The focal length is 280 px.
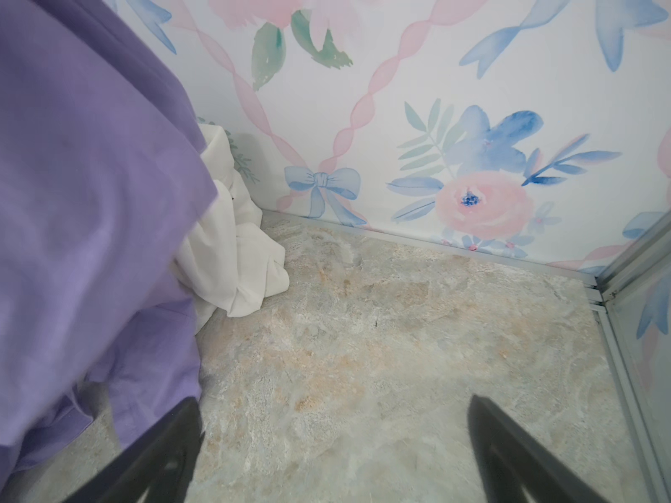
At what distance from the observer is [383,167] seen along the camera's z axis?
0.454 m

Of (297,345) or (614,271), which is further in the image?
(614,271)

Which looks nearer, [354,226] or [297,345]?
[297,345]

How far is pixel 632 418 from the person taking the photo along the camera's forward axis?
0.350 meters

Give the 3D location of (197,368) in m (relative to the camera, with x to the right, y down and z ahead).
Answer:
(-0.183, 0.146, 0.376)

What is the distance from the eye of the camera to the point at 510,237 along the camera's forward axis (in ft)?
1.575

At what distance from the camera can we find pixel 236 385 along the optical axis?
1.217 feet

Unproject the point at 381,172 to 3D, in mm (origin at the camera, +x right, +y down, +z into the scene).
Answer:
(74, -122, 462)

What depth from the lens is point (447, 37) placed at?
12.48 inches

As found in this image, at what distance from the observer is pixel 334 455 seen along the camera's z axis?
32.2cm

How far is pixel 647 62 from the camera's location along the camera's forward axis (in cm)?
28.5

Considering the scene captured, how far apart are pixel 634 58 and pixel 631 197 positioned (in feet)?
0.582

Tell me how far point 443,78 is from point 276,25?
0.719ft

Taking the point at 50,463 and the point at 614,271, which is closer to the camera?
the point at 50,463

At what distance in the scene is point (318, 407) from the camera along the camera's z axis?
1.157 feet

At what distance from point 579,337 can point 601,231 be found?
15.7 cm

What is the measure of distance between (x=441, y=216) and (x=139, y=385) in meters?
0.488

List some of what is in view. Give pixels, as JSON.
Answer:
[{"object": "cloth", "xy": [63, 196]}]
